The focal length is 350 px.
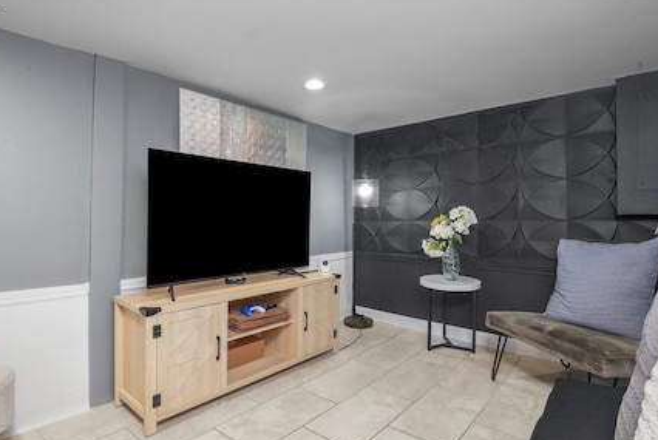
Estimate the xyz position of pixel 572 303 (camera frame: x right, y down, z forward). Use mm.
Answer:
(1647, 571, 2564)

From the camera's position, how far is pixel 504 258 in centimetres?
331

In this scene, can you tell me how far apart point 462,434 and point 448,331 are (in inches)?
61.9

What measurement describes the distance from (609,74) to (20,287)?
4.01 m

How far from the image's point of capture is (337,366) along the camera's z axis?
286 cm

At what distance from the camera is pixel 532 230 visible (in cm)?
318

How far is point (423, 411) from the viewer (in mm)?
2243

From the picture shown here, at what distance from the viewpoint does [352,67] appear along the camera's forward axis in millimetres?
2413

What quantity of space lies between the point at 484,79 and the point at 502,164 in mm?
909

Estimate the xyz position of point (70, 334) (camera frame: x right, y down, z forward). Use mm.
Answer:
(-1569, 690, 2019)

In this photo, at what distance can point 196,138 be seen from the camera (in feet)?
8.52

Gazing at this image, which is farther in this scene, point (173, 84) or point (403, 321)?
point (403, 321)

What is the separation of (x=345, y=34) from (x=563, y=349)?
7.19ft

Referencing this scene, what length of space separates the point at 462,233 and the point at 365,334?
4.51 ft

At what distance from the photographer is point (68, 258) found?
2.02 m

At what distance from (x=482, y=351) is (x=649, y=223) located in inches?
61.5

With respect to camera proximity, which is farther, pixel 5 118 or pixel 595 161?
pixel 595 161

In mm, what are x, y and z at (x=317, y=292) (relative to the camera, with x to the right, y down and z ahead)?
(-113, 605, 2951)

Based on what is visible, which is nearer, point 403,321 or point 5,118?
point 5,118

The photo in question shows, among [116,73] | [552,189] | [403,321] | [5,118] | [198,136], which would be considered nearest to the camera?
[5,118]

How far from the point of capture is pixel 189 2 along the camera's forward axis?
163 centimetres

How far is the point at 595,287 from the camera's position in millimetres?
2497

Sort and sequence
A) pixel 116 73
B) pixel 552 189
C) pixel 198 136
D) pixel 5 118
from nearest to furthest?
pixel 5 118 < pixel 116 73 < pixel 198 136 < pixel 552 189
